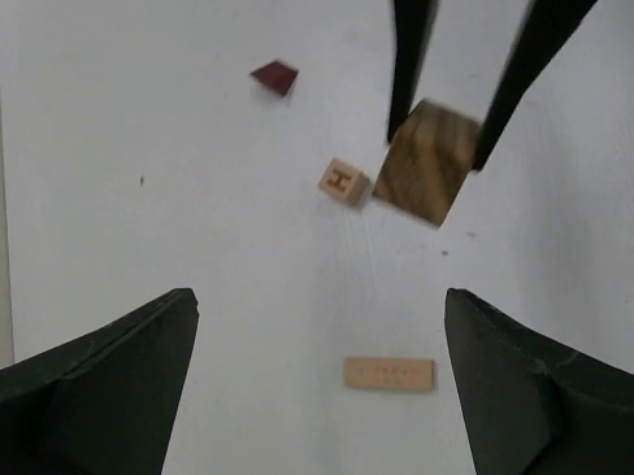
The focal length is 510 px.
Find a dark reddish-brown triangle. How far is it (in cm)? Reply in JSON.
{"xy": [276, 75], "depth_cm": 47.8}
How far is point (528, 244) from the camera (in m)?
0.414
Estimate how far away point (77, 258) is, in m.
0.552
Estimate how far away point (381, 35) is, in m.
0.470
